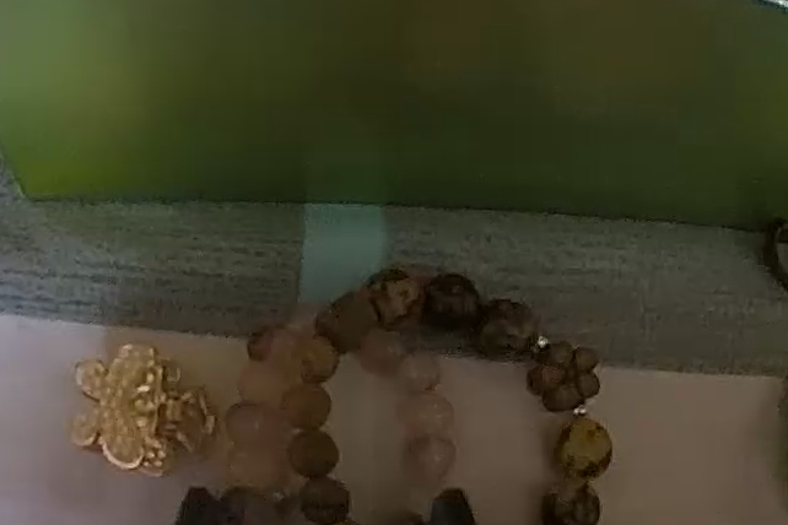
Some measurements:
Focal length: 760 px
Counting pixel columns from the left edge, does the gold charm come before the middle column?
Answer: yes
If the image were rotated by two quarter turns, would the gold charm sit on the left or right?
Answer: right
